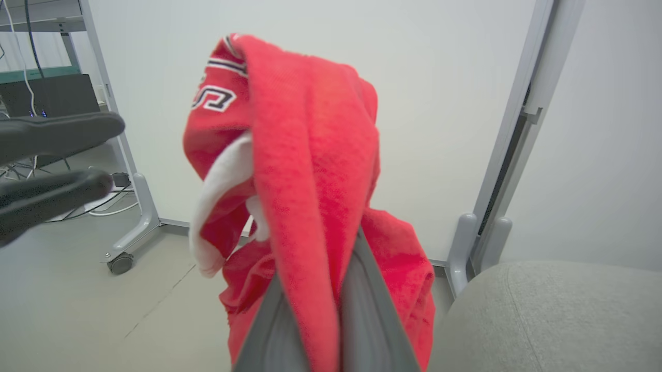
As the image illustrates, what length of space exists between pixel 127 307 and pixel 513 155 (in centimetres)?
100.1

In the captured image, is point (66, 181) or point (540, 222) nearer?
point (66, 181)

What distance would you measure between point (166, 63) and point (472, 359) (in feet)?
2.681

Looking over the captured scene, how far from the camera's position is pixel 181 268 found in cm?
75.6

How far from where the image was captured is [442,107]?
0.523 metres

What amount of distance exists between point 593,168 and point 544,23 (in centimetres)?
32.1

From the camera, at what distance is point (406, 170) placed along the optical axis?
0.602m

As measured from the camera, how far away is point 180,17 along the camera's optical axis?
1.788 ft

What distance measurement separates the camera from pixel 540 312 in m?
0.266

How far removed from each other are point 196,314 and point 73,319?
310mm

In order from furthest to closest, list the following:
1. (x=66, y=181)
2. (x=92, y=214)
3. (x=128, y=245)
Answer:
(x=92, y=214), (x=128, y=245), (x=66, y=181)

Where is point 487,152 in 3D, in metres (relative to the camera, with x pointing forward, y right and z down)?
(0.544, 0.345, -0.070)

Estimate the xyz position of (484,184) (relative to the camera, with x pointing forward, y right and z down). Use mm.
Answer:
(580, 360, 0)

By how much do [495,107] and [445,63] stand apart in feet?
0.447

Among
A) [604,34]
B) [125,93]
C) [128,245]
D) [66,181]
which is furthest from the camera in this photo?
[128,245]

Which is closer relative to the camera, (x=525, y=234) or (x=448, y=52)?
(x=448, y=52)

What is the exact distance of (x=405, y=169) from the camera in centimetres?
60.1

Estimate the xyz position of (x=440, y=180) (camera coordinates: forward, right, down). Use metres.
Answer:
(0.596, 0.264, -0.008)

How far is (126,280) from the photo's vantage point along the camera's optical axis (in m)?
0.708

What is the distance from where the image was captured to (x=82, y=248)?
818 millimetres

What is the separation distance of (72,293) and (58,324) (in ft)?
0.335

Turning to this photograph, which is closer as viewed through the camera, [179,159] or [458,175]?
[458,175]

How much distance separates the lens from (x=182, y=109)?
0.648 m
